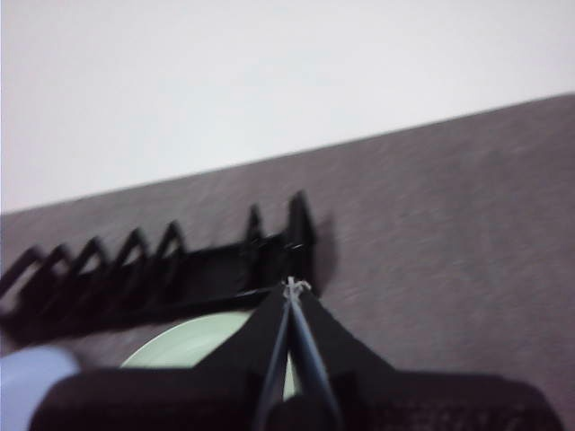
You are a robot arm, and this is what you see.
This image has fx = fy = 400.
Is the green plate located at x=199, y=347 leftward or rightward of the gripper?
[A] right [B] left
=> B
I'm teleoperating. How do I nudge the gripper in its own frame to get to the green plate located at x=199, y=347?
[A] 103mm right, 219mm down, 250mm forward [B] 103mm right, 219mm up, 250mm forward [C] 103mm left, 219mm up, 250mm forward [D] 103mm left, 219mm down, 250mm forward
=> D
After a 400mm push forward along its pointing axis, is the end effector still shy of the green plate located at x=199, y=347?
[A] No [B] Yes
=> A
